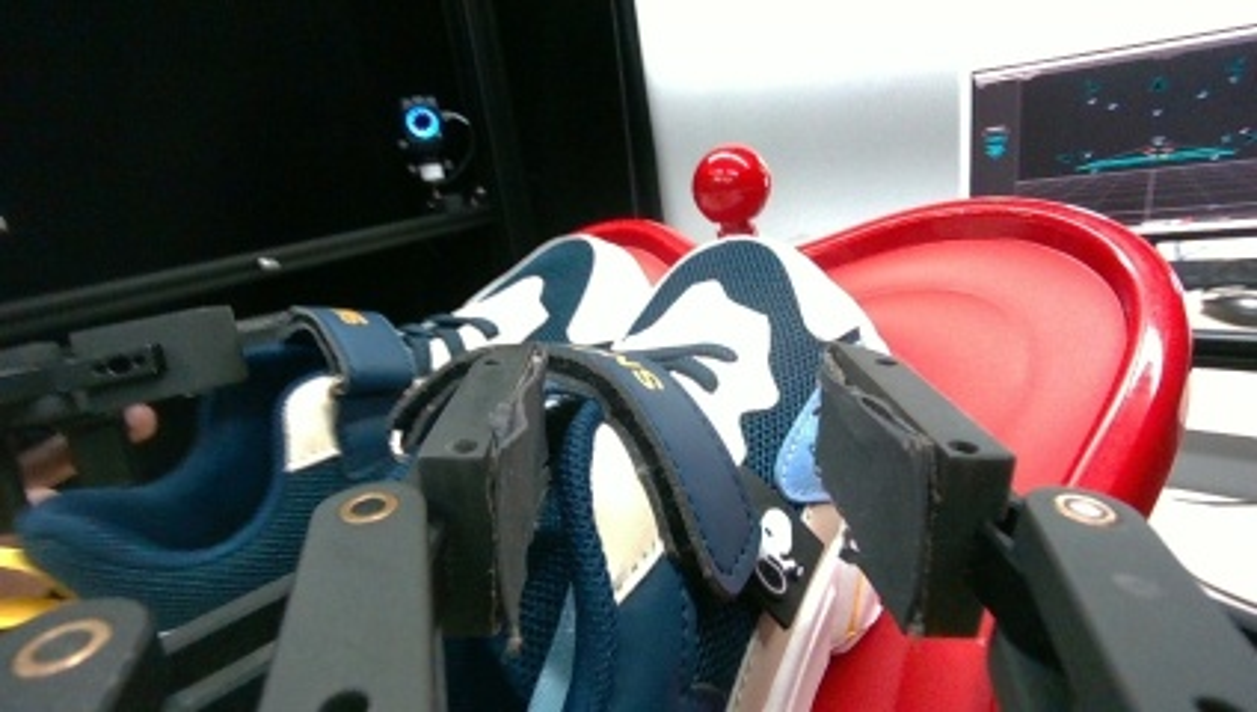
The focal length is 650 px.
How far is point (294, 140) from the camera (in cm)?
110.4
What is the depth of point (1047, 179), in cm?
127.2
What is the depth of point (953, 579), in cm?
7.1
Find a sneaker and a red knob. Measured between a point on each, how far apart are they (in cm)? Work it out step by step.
Sneaker: at (330, 384), depth ≈ 18.2 cm
Red knob: at (730, 173), depth ≈ 25.2 cm
Gap across the image ≈ 14.7 cm
Depth gap = 25.2 − 18.2 = 7.0 cm
Distance = √(gap across the image² + depth gap²) = √(14.7² + 7.0²) = 16.3 cm
